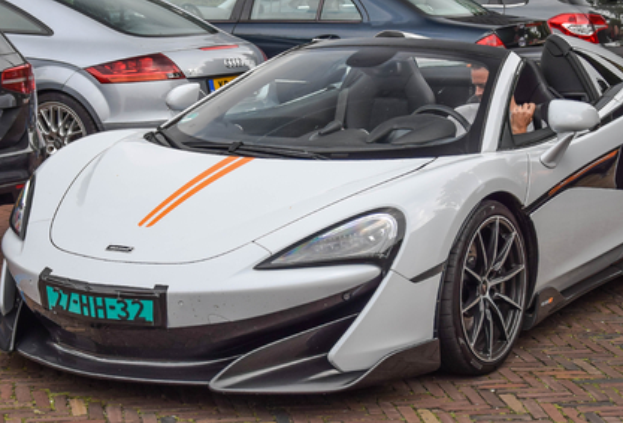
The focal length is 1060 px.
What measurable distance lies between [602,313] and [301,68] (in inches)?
72.2

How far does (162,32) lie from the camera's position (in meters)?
7.69

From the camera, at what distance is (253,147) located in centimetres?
436

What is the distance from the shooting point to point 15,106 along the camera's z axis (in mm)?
5646

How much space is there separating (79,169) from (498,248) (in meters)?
1.76

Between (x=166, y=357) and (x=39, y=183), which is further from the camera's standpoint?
(x=39, y=183)

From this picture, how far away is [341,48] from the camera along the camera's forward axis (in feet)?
16.3

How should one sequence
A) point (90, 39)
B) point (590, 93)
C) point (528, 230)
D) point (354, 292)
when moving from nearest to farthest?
point (354, 292) < point (528, 230) < point (590, 93) < point (90, 39)

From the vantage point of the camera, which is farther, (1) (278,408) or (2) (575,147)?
(2) (575,147)

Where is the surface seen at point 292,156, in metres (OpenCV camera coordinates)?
(-0.08, -0.22, 4.21)

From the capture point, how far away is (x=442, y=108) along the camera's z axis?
4.47m

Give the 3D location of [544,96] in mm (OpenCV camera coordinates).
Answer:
(1071, -529, 4803)

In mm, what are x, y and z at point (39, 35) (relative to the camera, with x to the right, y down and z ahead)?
(-1867, -1213, 7383)

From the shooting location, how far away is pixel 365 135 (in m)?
4.39

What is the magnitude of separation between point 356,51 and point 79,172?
1.39 meters

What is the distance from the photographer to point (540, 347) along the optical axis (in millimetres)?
4439

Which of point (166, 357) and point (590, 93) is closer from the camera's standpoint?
point (166, 357)

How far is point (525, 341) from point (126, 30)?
4.11m

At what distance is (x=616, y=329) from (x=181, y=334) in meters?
2.11

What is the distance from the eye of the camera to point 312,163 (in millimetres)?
4093

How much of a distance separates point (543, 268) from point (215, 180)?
1.42 meters

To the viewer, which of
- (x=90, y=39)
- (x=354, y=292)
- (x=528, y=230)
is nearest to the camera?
(x=354, y=292)

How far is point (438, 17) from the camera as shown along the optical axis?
8.39 metres
